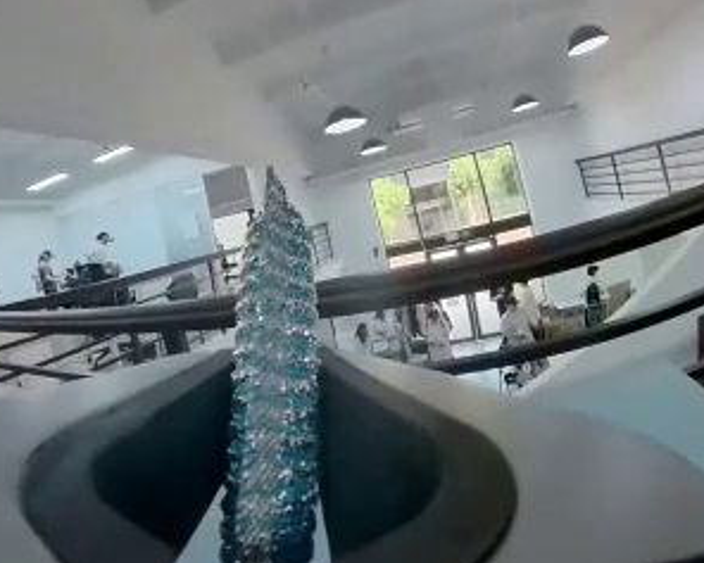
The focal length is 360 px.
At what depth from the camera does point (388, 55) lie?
15.985 feet

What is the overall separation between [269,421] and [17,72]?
2876mm

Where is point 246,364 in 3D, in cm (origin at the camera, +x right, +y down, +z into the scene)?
(-2.7, 2.3, 9.4)

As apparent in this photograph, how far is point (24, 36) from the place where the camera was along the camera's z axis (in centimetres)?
141.5

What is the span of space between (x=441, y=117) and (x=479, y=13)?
7.695 feet

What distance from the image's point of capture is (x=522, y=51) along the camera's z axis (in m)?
5.280

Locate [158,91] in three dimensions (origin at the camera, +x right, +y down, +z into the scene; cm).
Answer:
(-197.2, -189.4, 294.2)

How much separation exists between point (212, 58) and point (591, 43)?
4816 millimetres

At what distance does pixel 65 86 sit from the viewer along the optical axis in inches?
72.70

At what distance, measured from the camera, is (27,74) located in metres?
1.513

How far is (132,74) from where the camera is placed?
253.8cm

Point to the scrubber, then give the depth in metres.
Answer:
(274,352), 0.094 metres

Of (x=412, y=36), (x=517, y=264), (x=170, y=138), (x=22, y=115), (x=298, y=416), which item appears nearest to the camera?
(x=298, y=416)

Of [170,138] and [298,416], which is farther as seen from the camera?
[170,138]

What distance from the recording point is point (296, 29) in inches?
150.44

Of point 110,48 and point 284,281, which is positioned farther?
point 110,48

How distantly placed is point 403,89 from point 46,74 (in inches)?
224.54

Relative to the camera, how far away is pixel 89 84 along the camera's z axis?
2.063 meters
